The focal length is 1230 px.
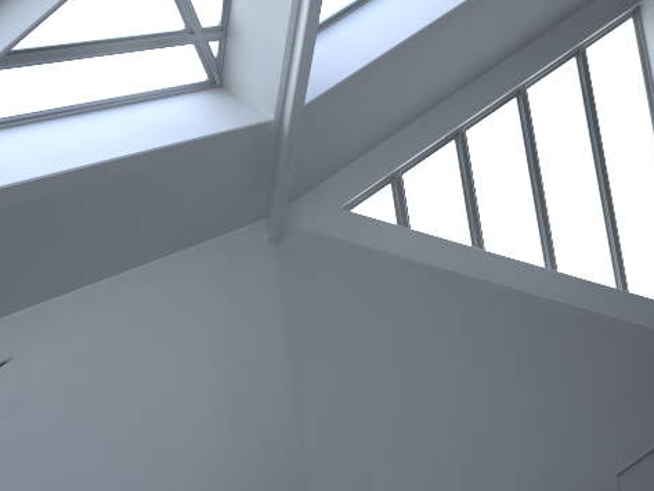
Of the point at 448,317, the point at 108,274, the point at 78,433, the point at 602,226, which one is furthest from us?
the point at 602,226

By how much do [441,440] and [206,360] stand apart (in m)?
4.47

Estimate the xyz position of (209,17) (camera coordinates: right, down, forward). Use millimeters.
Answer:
(-1610, -3096, 16910)

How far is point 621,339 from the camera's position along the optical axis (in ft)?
68.4

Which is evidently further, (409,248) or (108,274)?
(409,248)

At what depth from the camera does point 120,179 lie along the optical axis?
48.9 ft

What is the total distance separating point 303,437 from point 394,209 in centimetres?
434

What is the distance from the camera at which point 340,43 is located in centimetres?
1888

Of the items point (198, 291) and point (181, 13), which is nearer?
point (181, 13)

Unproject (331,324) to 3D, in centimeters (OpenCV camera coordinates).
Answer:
(6, 125, 1943)

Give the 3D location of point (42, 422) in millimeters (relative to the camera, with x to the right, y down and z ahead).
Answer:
(-3333, 2067, 14081)

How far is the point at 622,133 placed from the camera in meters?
22.5

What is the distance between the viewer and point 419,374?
64.5 feet

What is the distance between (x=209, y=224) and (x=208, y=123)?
5.79 ft

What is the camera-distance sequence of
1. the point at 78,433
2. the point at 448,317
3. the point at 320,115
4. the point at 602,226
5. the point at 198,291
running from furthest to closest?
the point at 602,226
the point at 448,317
the point at 320,115
the point at 198,291
the point at 78,433

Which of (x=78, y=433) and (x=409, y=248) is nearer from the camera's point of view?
(x=78, y=433)

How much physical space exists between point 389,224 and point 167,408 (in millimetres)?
5609

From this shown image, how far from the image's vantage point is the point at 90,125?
1511 centimetres

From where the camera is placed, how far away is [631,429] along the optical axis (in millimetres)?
20515

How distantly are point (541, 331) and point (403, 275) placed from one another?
2.53 m

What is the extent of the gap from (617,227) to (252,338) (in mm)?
7381

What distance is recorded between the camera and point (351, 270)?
19.7m

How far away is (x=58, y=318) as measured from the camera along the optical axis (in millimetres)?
14955
